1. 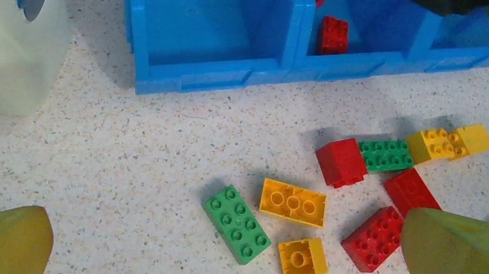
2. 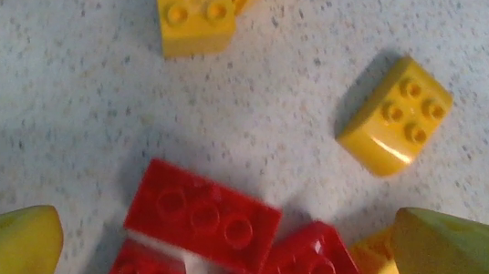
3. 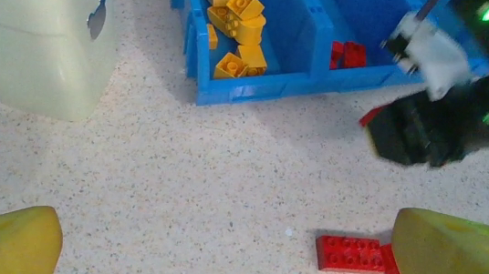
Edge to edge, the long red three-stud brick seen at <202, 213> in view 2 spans three centimetres.
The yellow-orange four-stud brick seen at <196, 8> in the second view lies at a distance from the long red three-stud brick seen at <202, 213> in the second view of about nine centimetres.
